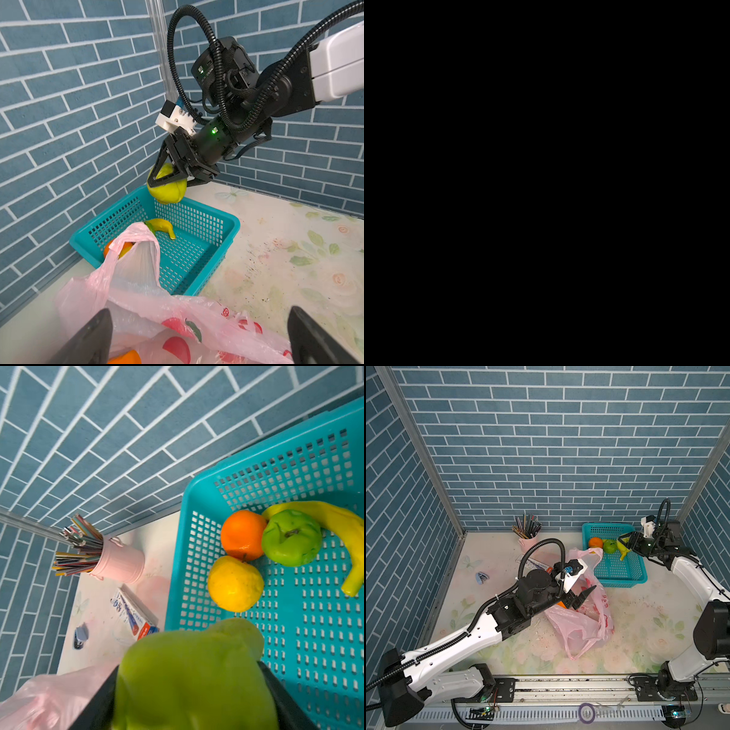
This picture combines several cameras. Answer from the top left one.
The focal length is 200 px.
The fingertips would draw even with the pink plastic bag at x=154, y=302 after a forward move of 13.4 cm.
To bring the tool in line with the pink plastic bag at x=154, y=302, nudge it left.
